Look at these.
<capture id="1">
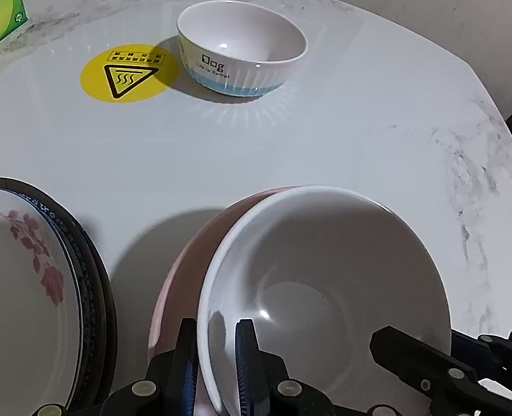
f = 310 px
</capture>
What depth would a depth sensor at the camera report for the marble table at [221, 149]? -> about 248 millimetres
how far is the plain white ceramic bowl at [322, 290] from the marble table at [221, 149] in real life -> about 142 millimetres
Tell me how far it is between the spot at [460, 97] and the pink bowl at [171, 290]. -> about 584 millimetres
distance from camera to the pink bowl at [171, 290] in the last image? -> about 111 millimetres
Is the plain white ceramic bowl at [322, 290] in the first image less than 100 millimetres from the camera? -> no
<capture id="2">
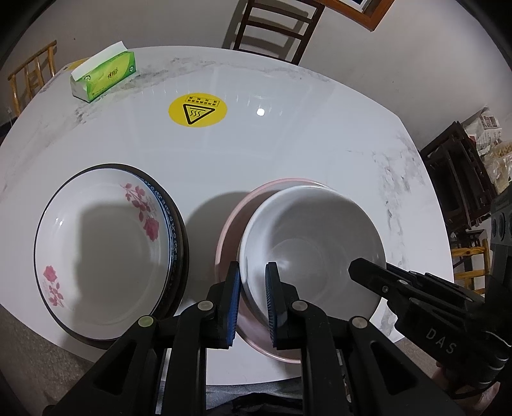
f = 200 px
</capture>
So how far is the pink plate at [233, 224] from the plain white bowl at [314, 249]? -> about 86 millimetres
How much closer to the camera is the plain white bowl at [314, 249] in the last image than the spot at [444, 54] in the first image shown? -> 364 millimetres
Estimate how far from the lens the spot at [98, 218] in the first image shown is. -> about 196 millimetres
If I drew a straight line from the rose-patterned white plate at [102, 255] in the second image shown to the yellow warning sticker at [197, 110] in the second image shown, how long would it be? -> about 256 millimetres
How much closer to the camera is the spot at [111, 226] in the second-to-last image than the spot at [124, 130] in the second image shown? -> 36 millimetres
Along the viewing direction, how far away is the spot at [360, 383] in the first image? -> about 138 millimetres
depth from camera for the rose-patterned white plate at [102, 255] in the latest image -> about 159 millimetres
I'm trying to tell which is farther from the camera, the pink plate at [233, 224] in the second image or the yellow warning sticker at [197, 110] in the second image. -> the yellow warning sticker
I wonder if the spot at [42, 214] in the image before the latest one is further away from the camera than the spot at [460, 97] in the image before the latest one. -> no
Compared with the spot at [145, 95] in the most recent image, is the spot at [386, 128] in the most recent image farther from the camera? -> yes
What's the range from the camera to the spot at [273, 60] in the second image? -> about 430 millimetres
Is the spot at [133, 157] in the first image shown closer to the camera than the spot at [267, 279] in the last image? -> no
